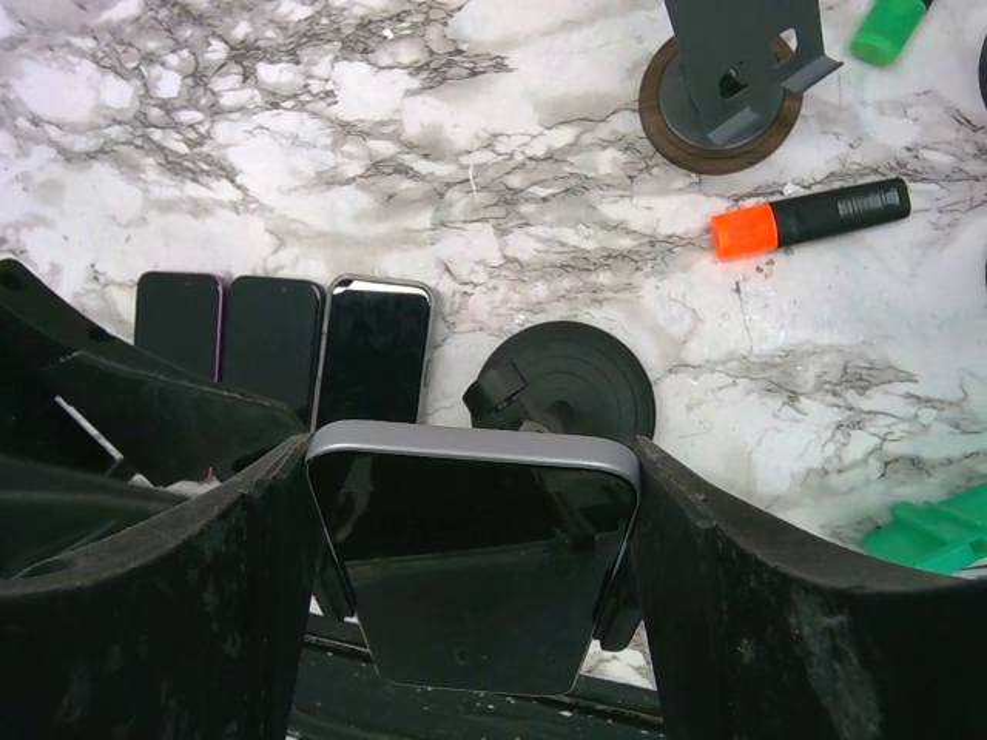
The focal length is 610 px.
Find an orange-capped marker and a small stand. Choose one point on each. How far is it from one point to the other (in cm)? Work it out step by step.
Orange-capped marker: pixel (748, 232), depth ≈ 34.4 cm
Small stand: pixel (725, 85), depth ≈ 30.1 cm
Difference in the image plane ≈ 7.0 cm
Depth difference = 34.4 - 30.1 = 4.3 cm
Distance = √(difference in the image plane² + depth difference²) = √(7.0² + 4.3²) = 8.2 cm
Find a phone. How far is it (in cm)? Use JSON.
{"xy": [378, 335], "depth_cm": 39.1}
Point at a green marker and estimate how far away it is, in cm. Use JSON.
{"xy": [889, 26], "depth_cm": 33.2}
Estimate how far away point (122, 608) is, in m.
0.066
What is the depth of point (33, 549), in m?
0.174
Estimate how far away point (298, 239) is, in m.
0.417
